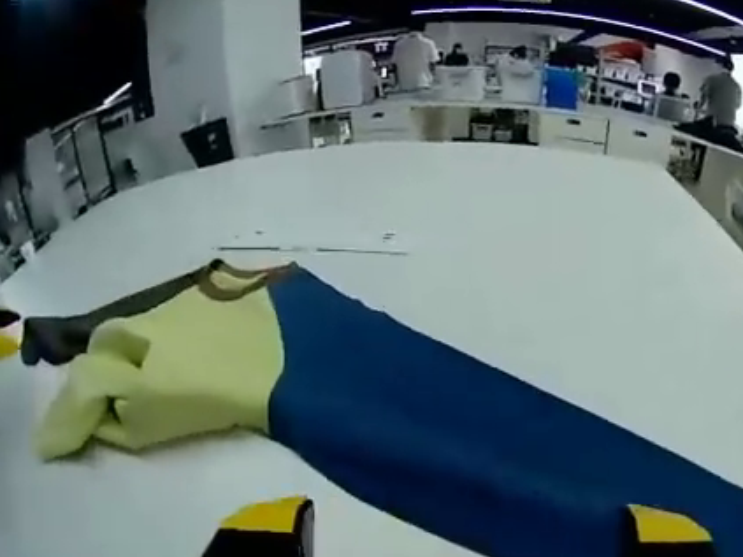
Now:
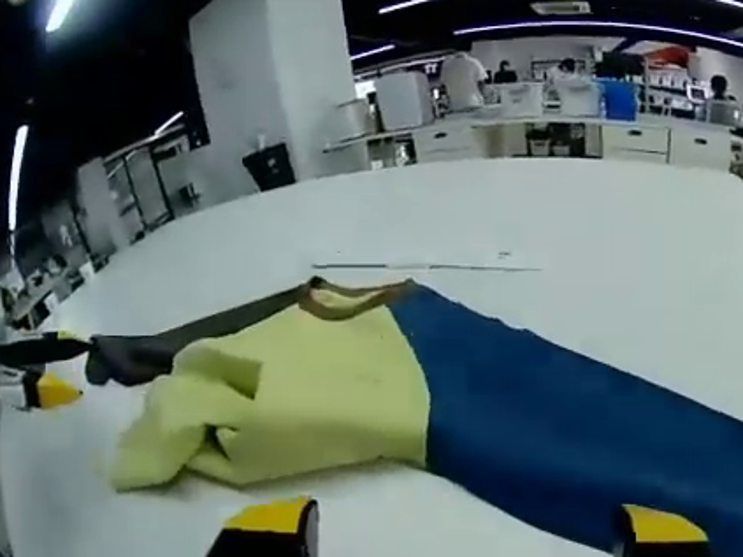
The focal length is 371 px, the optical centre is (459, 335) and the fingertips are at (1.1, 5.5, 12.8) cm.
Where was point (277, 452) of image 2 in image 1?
[158, 419]
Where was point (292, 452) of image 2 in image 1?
[169, 419]
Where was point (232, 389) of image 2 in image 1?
[130, 364]
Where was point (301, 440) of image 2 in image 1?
[176, 409]
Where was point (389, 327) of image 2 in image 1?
[266, 308]
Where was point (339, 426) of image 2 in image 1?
[207, 397]
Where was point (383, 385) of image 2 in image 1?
[250, 362]
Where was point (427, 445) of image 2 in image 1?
[269, 415]
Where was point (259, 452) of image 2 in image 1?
[144, 419]
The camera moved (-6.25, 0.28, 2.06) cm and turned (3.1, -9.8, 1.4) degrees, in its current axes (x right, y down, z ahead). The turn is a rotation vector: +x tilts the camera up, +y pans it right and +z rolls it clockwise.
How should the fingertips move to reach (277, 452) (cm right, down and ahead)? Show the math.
Match in image 1: (158, 419)
Lens distortion: too large to triangulate
Estimated depth: about 19.6 cm
Right of the camera: about -10.9 cm
Down from the camera: about 7.1 cm
From the fingertips = (right, down, depth) - fingertips = (-10.9, 7.1, 19.6) - (1.1, 5.5, 12.8) = (-12.0, 1.6, 6.8) cm
If I closed now, would that point be between the fingertips? no
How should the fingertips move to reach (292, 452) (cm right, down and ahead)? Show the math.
Match in image 1: (169, 419)
Lens distortion: too large to triangulate
Estimated depth: about 19.8 cm
Right of the camera: about -10.0 cm
Down from the camera: about 7.0 cm
From the fingertips = (right, down, depth) - fingertips = (-10.0, 7.0, 19.8) - (1.1, 5.5, 12.8) = (-11.1, 1.5, 7.0) cm
If I closed now, would that point be between the fingertips? no
